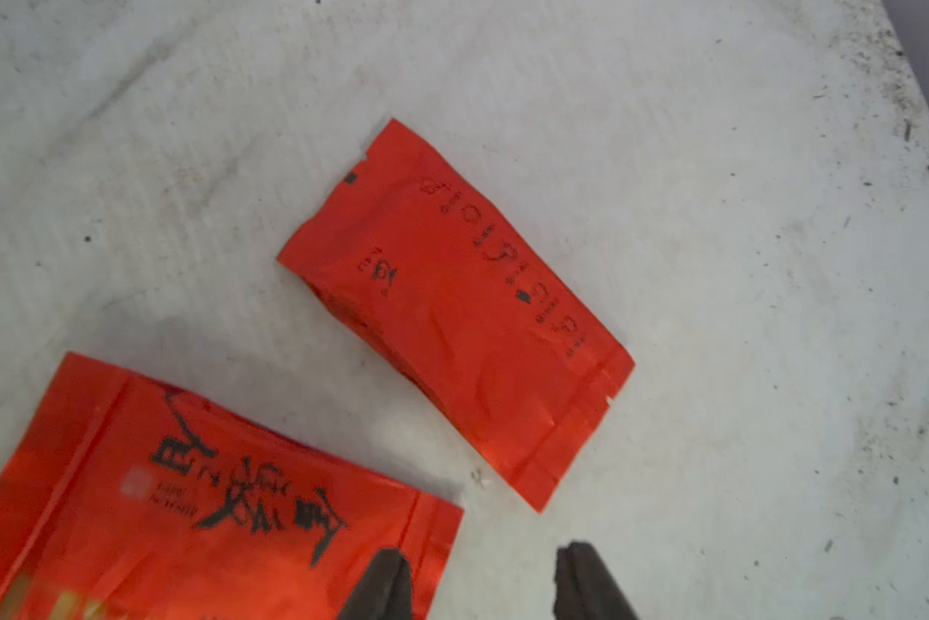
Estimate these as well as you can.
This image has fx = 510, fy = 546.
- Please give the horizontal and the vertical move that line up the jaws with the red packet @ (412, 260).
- Left by 2.0cm; up by 3.1cm.
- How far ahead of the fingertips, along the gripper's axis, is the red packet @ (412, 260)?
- ~6.7cm.
